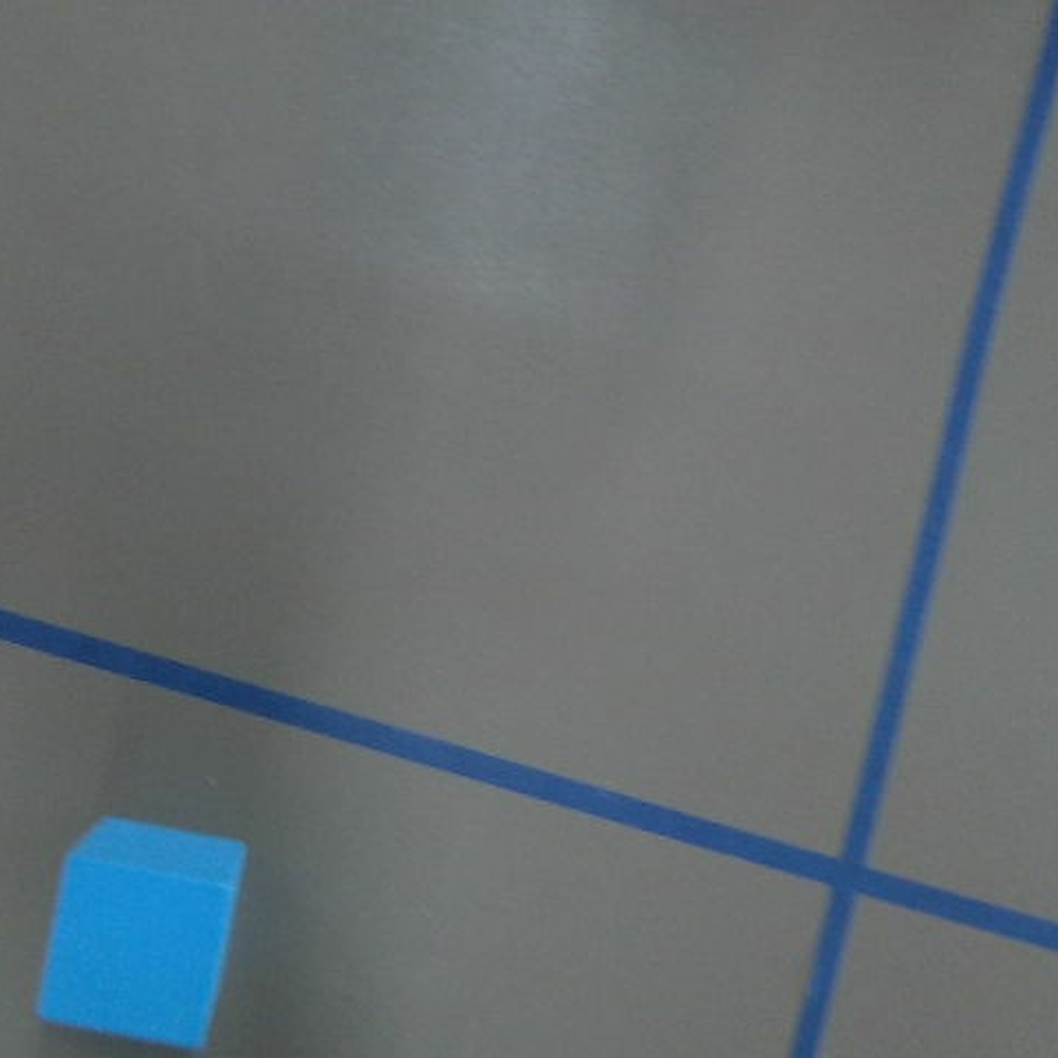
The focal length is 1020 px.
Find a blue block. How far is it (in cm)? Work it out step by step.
Pixel: (148, 893)
Endpoints: (56, 914), (225, 948)
Apparent size = sqrt((225 - 56)^2 + (948 - 914)^2) = 172 px
Real size ≈ 4.7 cm
Distance = focal length * real size / apparent size = 1020 * 4.7 / 172 = 27.9 cm
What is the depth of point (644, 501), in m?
0.34
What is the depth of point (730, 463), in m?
0.34
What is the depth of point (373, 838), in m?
0.32
